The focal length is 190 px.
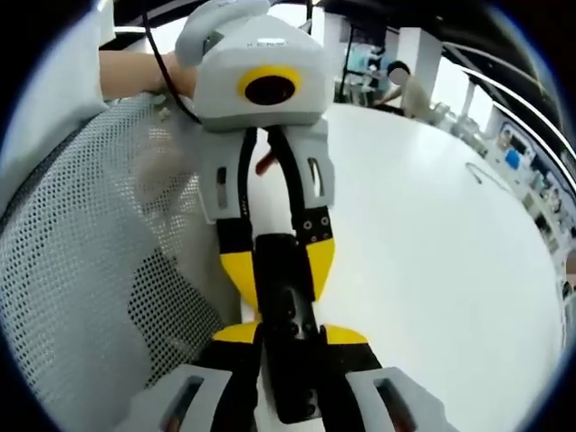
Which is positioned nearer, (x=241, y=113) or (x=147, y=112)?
(x=241, y=113)

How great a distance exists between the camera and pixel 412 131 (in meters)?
0.51

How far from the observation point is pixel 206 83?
66mm

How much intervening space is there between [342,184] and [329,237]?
0.15 m

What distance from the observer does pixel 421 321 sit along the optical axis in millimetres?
123

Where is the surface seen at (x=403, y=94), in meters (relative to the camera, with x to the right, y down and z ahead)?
(1.118, -1.216, 1.341)

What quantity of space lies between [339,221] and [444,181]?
0.974ft

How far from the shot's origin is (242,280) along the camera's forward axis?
11.9 cm

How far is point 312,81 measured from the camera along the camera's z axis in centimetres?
7.3

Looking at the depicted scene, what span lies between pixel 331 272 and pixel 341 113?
21.09 inches

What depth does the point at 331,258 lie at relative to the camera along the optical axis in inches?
4.96

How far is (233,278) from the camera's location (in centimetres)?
11.8

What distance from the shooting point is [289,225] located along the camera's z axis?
194 mm

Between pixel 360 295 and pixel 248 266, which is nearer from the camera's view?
pixel 248 266

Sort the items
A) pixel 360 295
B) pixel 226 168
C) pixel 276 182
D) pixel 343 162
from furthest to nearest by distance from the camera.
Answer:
pixel 343 162, pixel 276 182, pixel 360 295, pixel 226 168

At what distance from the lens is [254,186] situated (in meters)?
0.24

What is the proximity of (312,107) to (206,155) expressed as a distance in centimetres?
7.2

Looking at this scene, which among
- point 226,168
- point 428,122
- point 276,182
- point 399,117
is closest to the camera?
point 226,168

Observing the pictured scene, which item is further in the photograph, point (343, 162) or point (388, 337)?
point (343, 162)

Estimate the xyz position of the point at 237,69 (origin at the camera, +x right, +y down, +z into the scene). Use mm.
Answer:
(-21, -62, 61)

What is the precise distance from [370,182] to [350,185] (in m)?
0.04

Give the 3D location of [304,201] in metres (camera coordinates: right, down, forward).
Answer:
(0.011, -0.009, 0.123)

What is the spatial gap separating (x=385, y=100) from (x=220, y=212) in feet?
7.57
